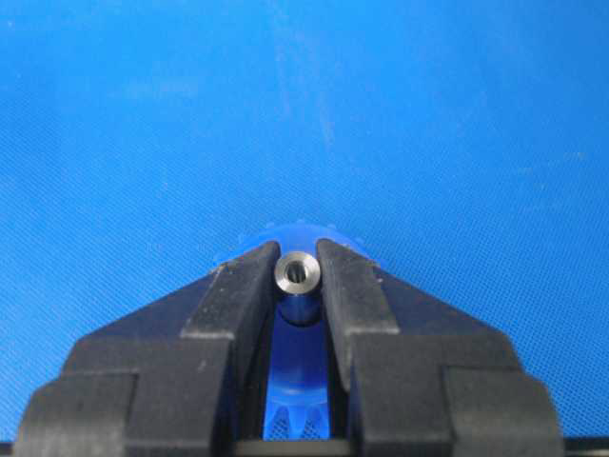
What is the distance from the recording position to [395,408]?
0.259 feet

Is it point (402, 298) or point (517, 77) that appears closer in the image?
point (402, 298)

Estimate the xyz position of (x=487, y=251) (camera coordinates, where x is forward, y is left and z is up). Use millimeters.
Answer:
(222, -67, -5)

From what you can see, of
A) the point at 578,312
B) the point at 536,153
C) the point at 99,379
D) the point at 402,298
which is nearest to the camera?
the point at 99,379

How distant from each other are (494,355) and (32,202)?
0.186 m

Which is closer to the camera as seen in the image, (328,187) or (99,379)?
(99,379)

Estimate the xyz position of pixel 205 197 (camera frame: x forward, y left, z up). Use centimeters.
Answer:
(22.6, 3.5, 1.5)

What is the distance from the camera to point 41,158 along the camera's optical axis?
0.754ft

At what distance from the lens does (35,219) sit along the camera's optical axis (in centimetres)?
21.9

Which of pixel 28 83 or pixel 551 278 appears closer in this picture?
pixel 551 278

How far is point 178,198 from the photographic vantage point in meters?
0.226

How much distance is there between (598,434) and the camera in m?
0.196

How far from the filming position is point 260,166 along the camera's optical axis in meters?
0.233

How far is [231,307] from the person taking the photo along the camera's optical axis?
11.1 cm

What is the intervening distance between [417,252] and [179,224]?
3.37 inches

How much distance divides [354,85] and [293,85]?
0.081ft

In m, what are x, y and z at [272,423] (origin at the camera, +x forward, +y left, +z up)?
(0.177, 0.008, -0.053)

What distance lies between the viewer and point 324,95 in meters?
0.248

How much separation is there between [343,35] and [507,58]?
70 mm

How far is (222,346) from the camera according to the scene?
96 mm

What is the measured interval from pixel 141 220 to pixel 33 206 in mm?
39

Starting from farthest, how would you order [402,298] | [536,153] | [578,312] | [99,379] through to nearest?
[536,153], [578,312], [402,298], [99,379]

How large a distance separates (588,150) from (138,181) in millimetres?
174
